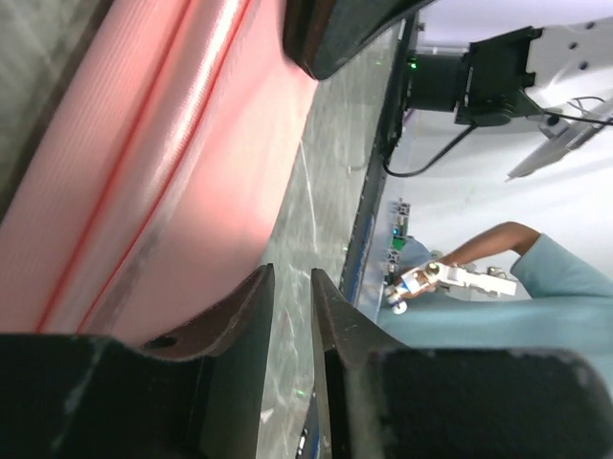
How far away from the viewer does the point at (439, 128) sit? About 118.1 centimetres.
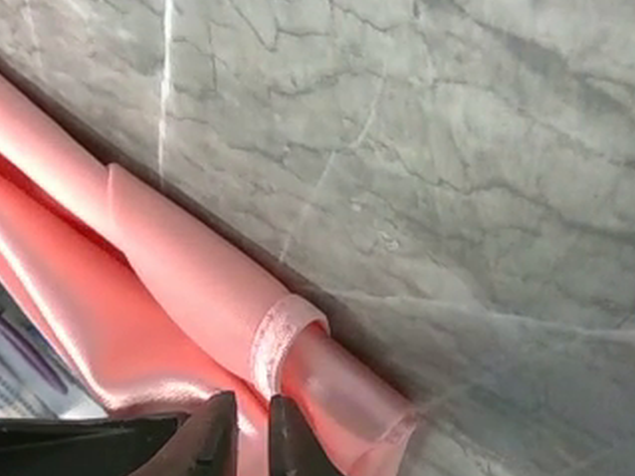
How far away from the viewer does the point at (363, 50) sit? About 9.8 centimetres.
